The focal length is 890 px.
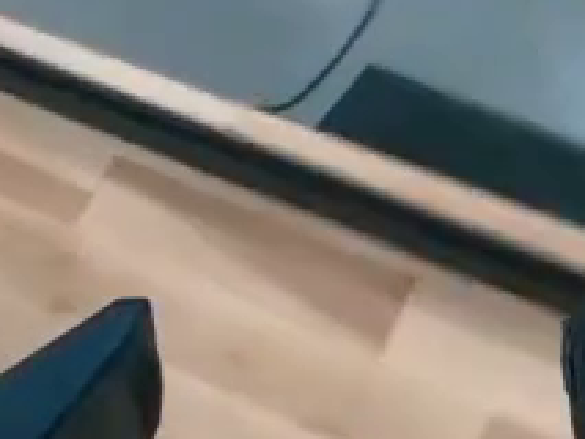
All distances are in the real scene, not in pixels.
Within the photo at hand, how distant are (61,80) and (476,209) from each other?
0.762ft

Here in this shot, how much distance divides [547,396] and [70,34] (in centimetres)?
131.0

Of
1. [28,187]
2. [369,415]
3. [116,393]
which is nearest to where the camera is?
[116,393]

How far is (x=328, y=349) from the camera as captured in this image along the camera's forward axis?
1.394 feet

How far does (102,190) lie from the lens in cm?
47.0

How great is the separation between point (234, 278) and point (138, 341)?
350 mm

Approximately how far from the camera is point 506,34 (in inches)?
56.27

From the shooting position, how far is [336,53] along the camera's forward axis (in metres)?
1.460

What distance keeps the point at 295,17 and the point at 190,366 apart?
1.143 meters

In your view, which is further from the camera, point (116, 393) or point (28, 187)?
point (28, 187)

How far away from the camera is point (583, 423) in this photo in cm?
10.1

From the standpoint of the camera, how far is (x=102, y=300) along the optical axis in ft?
1.472

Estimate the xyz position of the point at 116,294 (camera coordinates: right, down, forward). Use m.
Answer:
(-0.088, 0.037, 0.449)

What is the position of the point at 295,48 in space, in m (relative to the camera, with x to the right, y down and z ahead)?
(0.004, -0.284, 1.475)

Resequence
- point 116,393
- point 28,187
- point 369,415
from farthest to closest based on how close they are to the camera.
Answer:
point 28,187, point 369,415, point 116,393

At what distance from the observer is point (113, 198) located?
1.535ft

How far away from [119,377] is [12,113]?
43.7cm

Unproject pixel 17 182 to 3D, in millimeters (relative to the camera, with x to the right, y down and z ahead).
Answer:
(-147, -20, 479)

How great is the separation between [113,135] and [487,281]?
20.9 centimetres

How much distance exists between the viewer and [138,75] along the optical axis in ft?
1.602

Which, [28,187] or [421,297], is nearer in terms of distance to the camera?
[421,297]

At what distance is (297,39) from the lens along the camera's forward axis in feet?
4.858
